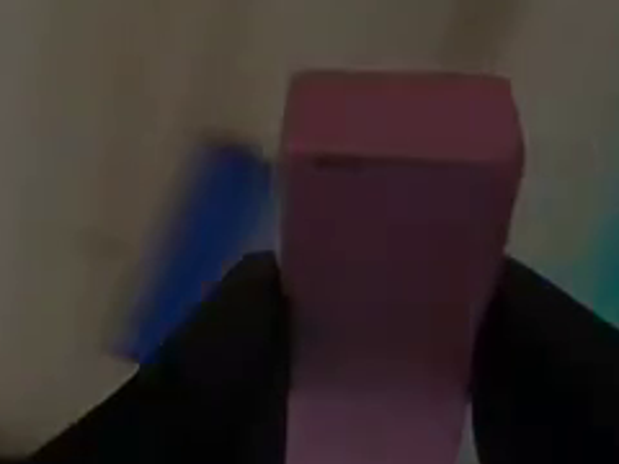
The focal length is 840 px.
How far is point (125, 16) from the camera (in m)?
0.239
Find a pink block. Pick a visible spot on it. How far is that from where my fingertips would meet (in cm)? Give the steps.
Where the fingertips would meet: at (387, 299), depth ≈ 11.0 cm
Pink block: at (388, 274), depth ≈ 8.6 cm
Forward = object depth - fingertip depth = 8.6 - 11.0 = -2.4 cm
Right of the fingertips ≈ -0.2 cm
Down from the fingertips ≈ -0.7 cm
Distance = √(forward² + right² + down²) = √((-2.4)² + (-0.2)² + (-0.7)²) = 2.5 cm
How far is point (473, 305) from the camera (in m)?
0.089
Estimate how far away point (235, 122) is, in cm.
24.4
